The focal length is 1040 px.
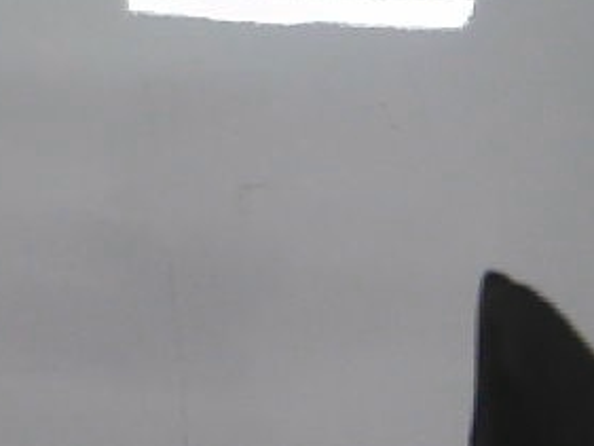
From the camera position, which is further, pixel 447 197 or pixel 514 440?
pixel 447 197

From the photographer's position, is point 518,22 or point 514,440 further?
point 518,22

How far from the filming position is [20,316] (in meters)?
0.367

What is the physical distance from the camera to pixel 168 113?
1.179 feet

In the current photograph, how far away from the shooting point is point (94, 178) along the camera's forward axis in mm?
361

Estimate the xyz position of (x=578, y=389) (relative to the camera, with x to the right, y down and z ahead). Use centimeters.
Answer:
(2.5, 1.5, 9.9)

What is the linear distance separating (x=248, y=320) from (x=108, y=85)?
0.096 m

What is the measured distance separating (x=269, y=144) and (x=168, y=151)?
3.6 centimetres

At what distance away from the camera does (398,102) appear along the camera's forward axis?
0.365m

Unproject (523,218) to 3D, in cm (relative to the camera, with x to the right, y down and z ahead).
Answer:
(7.8, -0.2, 37.4)

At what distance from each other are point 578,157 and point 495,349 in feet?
0.897

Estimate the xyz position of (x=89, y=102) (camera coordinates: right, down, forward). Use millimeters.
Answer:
(-72, -42, 357)

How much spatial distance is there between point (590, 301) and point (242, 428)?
0.423 feet

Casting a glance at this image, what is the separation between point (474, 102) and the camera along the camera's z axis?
0.367 m

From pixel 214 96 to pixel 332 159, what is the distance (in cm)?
4.7

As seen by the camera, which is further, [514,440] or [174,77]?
[174,77]

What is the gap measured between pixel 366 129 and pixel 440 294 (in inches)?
2.48

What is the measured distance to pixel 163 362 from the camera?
37.2 cm

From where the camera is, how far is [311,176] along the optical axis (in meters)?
0.366

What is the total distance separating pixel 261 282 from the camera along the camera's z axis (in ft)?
1.213

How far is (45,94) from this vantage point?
0.356 meters
